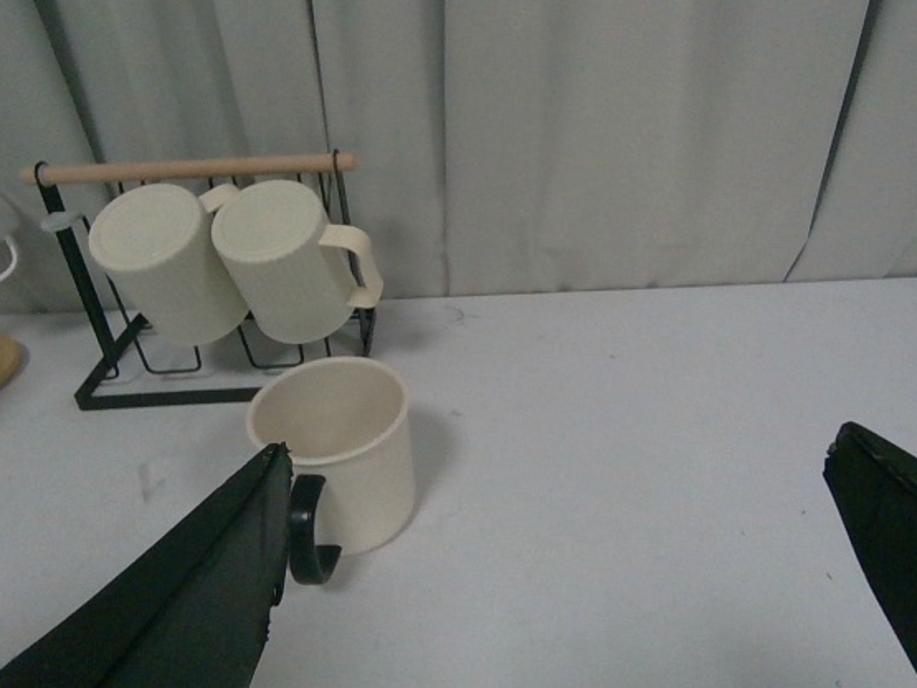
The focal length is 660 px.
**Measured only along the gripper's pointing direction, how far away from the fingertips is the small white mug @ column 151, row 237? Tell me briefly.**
About 312 mm along the axis.

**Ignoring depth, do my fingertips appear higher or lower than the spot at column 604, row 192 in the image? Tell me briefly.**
In the image, the fingertips appear lower than the spot at column 604, row 192.

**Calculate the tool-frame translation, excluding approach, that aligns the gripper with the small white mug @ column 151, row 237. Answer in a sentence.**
The gripper should go 223 mm to the left and 109 mm down.

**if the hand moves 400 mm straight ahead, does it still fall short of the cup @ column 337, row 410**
No.

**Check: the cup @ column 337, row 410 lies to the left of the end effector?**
Yes.

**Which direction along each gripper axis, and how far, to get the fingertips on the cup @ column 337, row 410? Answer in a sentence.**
Measured from the fingertips in the gripper's frame, the cup @ column 337, row 410 lies 103 mm to the left, 213 mm down and 264 mm forward.

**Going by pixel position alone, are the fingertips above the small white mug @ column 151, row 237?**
No.

